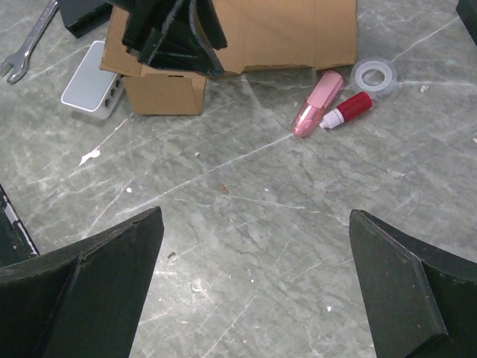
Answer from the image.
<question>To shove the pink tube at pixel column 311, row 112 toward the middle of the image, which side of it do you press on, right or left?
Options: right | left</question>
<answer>right</answer>
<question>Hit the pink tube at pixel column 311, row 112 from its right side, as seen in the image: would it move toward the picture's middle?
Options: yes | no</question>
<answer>yes</answer>
